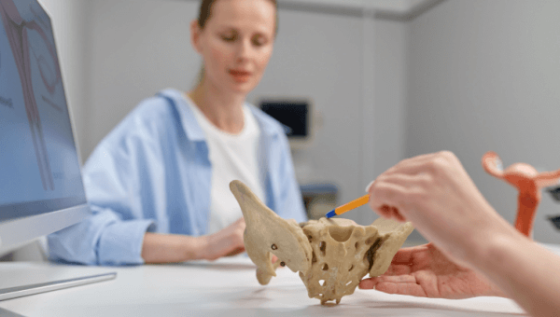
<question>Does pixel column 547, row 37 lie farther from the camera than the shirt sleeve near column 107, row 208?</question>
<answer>Yep.</answer>
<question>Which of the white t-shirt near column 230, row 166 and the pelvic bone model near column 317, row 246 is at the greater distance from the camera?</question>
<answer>white t-shirt</answer>
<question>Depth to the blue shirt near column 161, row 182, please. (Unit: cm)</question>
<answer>102.2</answer>
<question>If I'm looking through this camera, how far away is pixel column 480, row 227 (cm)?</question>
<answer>44.9</answer>
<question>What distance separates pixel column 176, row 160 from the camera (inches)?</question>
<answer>41.0</answer>
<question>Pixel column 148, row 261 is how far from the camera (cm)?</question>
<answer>80.1</answer>
